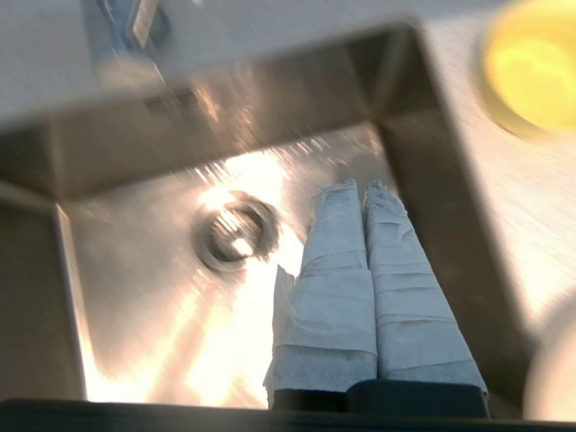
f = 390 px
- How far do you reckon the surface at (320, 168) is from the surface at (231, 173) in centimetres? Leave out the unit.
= 12.6
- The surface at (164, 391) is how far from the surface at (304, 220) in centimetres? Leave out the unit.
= 28.7
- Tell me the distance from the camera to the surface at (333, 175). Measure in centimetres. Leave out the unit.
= 55.5
